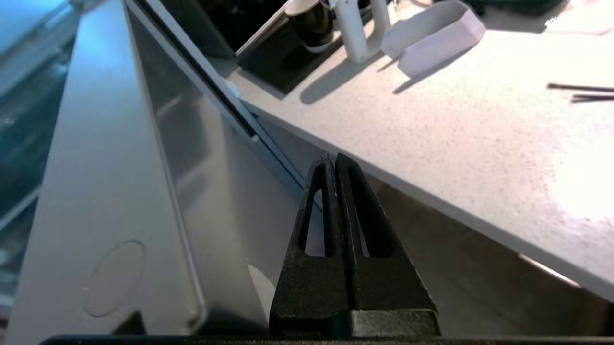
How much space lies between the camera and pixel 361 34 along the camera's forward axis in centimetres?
60.4

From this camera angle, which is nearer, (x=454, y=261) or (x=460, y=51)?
(x=460, y=51)

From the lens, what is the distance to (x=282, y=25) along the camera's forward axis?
34.68 inches

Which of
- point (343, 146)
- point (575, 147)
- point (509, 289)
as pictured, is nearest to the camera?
point (575, 147)

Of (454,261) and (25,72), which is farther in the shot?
(454,261)

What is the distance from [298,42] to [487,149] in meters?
0.543

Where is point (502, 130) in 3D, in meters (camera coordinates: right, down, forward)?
(0.271, -0.059, 0.432)

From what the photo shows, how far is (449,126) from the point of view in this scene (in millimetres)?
469

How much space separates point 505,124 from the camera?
1.427ft

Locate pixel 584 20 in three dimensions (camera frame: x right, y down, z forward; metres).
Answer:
(0.431, -0.238, 0.486)

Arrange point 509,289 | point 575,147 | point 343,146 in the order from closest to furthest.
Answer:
point 575,147
point 343,146
point 509,289

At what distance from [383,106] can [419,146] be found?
0.113m

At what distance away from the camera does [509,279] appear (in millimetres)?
1059

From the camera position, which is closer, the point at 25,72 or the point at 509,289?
the point at 25,72

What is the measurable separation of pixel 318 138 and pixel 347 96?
0.106 meters

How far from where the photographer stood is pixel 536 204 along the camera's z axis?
361 millimetres

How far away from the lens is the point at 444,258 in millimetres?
1174

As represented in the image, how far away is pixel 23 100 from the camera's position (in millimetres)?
536

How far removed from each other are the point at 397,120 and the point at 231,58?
60.0cm

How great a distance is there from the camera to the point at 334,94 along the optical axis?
61.8 cm

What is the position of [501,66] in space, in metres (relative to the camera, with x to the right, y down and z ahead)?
(0.309, -0.170, 0.495)

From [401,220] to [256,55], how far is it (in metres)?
0.885

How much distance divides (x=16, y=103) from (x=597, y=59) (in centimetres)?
91.1
